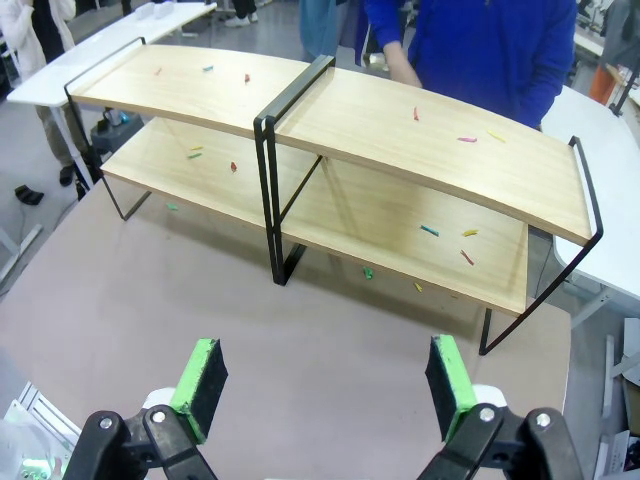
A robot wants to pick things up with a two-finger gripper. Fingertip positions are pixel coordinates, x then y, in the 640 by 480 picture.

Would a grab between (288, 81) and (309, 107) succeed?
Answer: Yes

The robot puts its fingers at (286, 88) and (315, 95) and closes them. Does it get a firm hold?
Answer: Yes

